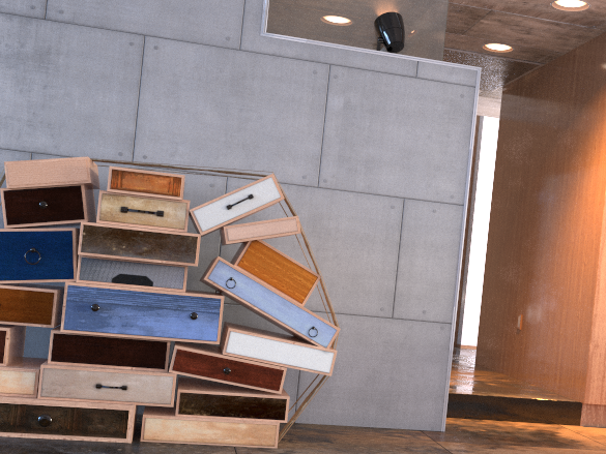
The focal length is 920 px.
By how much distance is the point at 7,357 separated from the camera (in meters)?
4.34

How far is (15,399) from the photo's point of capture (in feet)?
13.7

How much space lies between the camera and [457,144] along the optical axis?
5313 mm

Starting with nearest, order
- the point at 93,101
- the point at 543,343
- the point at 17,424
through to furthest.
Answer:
the point at 17,424, the point at 93,101, the point at 543,343

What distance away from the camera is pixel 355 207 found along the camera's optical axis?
5228mm

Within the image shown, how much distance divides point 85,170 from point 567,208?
11.9ft

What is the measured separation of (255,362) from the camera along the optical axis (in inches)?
173

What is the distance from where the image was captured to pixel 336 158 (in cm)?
522

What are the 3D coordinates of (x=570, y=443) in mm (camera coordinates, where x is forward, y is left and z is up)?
(5182, -1562, -1268)

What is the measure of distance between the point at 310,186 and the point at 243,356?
121 cm

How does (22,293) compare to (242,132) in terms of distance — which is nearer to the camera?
(22,293)

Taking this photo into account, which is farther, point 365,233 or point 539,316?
point 539,316

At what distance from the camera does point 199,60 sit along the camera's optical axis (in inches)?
203

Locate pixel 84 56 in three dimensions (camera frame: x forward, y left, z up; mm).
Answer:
(5076, 1136, 892)

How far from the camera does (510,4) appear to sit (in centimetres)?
594

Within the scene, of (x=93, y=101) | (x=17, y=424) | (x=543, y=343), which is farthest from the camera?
(x=543, y=343)

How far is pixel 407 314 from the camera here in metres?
5.24

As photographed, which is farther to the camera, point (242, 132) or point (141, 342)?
point (242, 132)

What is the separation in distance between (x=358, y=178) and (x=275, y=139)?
1.69 feet

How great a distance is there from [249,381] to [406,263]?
1.33 meters

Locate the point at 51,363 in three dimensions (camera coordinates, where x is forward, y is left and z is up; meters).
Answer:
(4.33, 1.14, -0.63)

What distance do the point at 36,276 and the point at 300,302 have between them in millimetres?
1205

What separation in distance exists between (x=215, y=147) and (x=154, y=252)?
1.02 m
